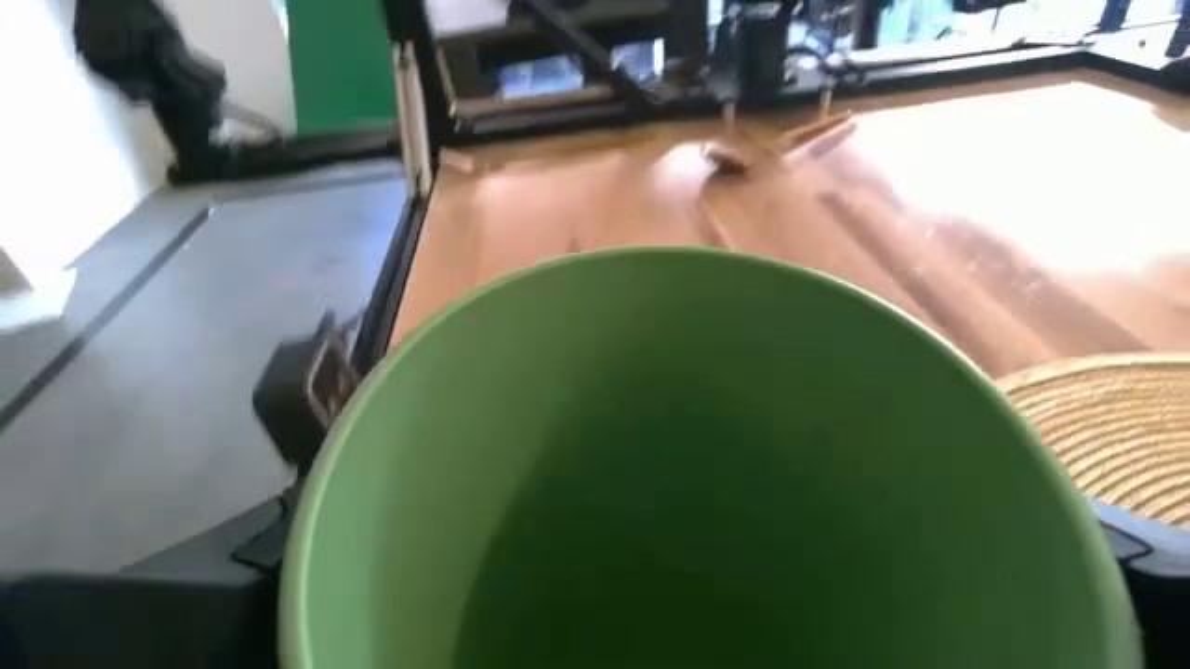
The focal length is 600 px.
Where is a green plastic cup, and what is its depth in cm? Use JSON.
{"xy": [675, 467], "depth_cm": 11.3}
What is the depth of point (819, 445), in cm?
9.8
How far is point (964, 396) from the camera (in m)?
0.078
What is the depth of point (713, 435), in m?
0.108
